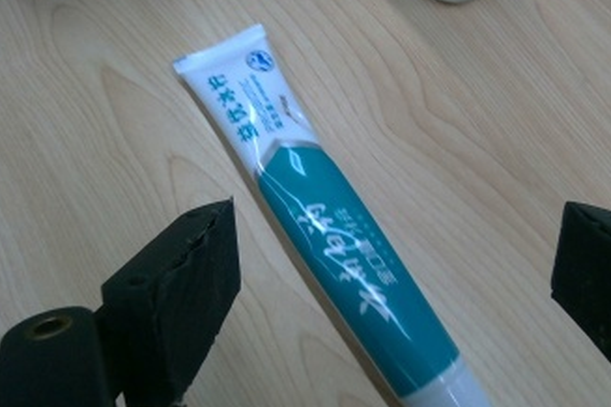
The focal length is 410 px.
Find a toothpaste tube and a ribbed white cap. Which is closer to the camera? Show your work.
Toothpaste tube: at (232, 75), depth ≈ 18.1 cm
Ribbed white cap: at (453, 398), depth ≈ 14.3 cm
Comparison: 14.3 < 18.1
Closer to the camera: ribbed white cap
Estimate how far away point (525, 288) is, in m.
0.189
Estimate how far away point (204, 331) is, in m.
0.079
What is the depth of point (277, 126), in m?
0.176
